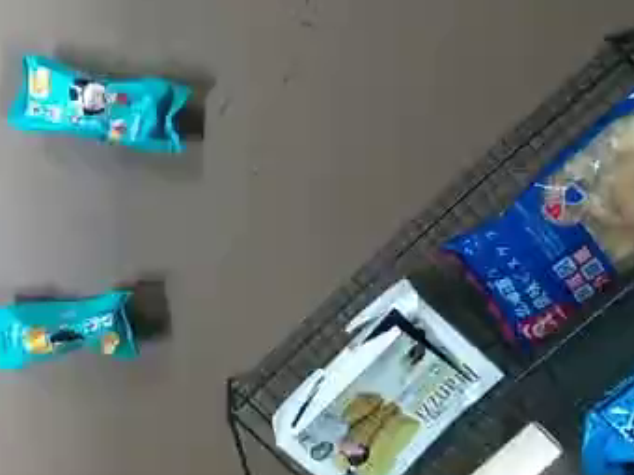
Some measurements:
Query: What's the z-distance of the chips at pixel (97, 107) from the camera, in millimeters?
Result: About 510 mm.
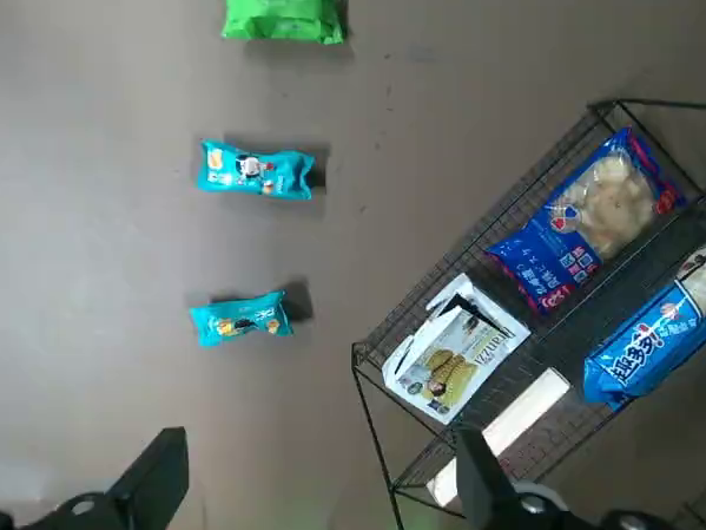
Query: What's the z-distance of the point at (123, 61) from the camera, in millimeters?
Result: About 512 mm.
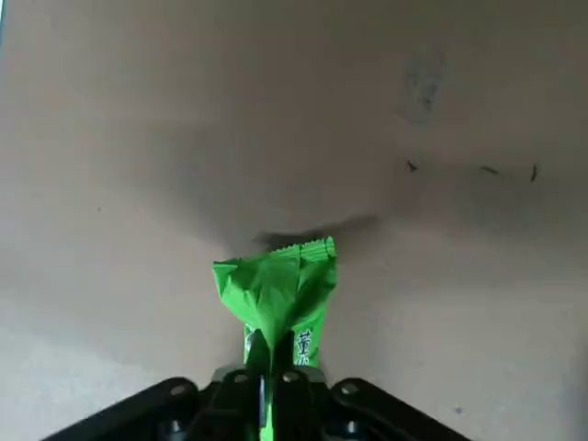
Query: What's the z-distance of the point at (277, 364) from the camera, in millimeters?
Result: About 122 mm.
